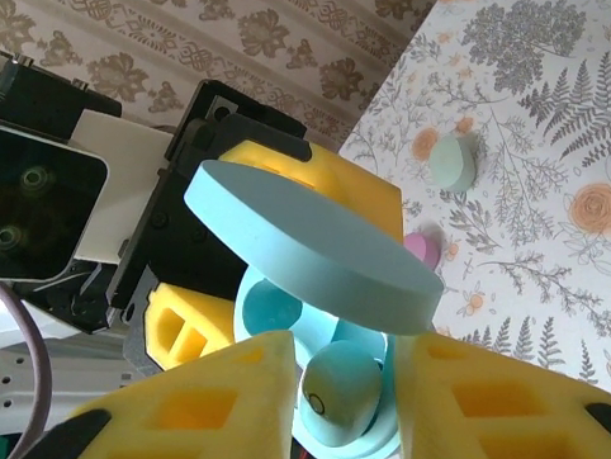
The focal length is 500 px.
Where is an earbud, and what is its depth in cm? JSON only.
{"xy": [341, 384], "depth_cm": 8.7}
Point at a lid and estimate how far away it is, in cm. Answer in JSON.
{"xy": [311, 245], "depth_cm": 7.9}
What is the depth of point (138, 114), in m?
0.658
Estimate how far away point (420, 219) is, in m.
0.530
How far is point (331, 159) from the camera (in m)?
0.134
